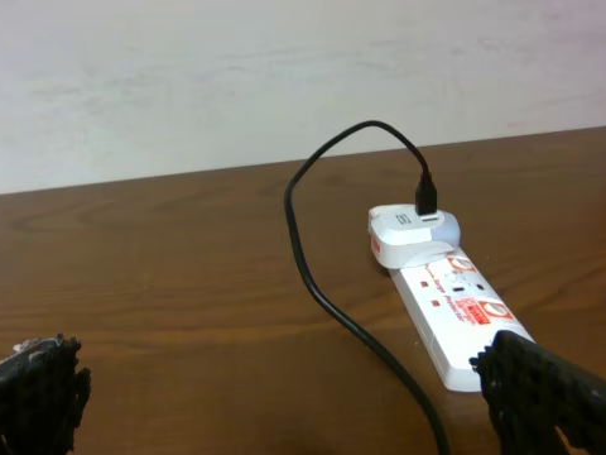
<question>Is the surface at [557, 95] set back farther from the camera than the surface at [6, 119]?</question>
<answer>Yes</answer>
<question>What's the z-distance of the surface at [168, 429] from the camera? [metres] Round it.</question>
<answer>0.26 meters</answer>
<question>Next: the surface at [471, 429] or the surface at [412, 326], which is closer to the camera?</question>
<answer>The surface at [471, 429]</answer>
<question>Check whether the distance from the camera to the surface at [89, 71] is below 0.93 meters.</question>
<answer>Yes</answer>
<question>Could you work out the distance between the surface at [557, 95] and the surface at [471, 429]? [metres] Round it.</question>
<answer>0.55 meters</answer>
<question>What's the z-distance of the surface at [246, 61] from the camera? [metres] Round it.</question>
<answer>0.54 meters</answer>
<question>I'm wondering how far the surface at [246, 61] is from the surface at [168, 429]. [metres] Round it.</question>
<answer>0.45 meters</answer>
